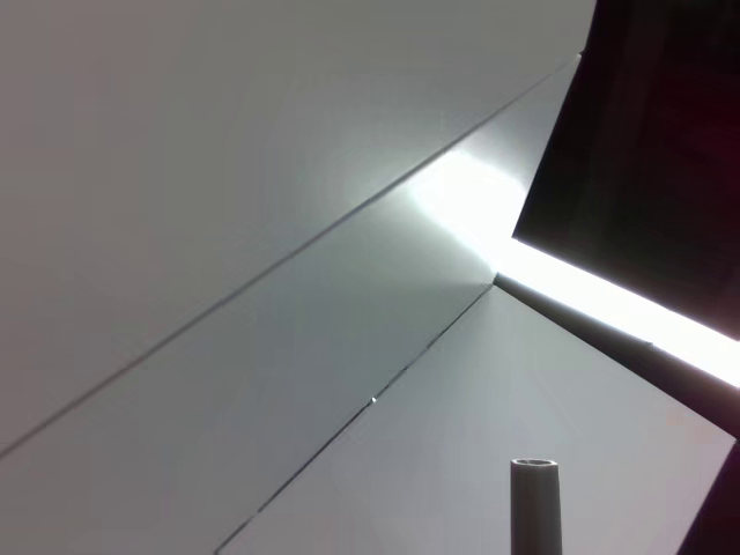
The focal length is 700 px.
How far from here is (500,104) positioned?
726 millimetres

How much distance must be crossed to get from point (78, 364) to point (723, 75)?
9.804ft

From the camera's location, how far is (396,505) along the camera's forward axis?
841mm

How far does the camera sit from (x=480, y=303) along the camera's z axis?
109.7cm

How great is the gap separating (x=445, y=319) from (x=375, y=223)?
16.07 inches

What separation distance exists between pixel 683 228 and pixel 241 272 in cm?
323.1

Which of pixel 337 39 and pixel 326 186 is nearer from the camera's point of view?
pixel 337 39

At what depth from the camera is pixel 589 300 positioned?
3.31 m

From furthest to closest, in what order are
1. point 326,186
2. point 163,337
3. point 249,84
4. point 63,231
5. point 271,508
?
point 271,508, point 326,186, point 163,337, point 249,84, point 63,231

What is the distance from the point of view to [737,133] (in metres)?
2.89

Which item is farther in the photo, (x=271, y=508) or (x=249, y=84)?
(x=271, y=508)

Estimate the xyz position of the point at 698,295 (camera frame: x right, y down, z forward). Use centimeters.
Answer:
(164.5, 7.3, 347.0)

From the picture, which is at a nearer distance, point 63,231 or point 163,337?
point 63,231

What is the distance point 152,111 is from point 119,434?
0.24 meters

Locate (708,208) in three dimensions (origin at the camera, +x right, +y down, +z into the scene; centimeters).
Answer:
(154.2, -32.0, 316.6)

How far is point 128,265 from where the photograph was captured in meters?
0.41

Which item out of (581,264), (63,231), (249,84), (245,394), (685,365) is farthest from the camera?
(581,264)

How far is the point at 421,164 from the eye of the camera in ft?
2.12

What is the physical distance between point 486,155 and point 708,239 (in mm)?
2874

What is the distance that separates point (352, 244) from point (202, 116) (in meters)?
0.25

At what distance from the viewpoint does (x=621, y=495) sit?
88.1cm

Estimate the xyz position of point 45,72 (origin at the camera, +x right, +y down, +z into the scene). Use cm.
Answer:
(-13.6, -9.0, 30.6)

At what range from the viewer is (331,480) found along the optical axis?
2.809 feet
